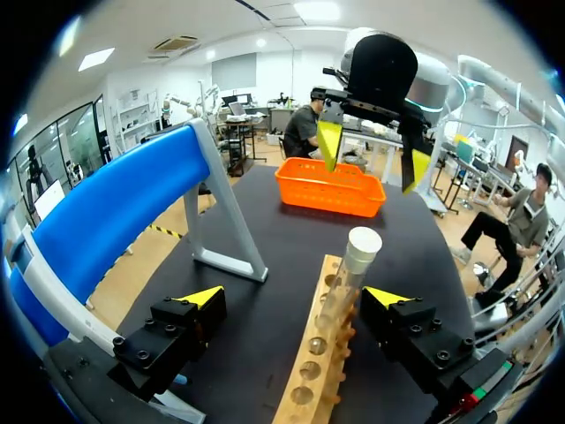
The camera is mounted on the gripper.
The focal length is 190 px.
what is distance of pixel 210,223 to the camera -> That's 0.454 m.
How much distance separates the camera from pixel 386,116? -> Estimated at 0.164 m.
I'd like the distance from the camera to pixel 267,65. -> Roughly 3.899 m from the viewpoint.
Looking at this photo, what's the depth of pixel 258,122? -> Looks like 2.009 m.
